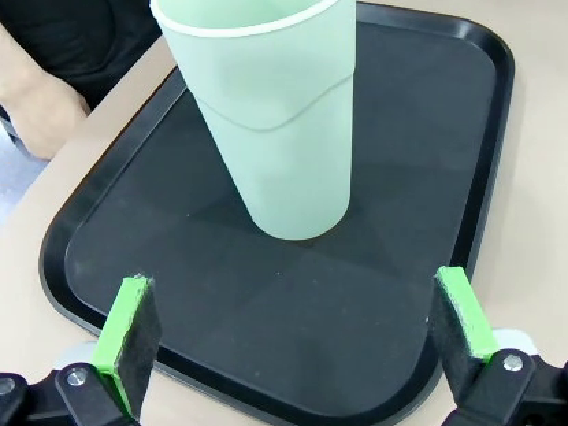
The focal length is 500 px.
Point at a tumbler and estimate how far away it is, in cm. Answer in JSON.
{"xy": [268, 86], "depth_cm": 19.1}
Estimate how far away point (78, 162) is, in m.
0.37
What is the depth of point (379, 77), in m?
0.38
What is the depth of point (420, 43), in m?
0.40
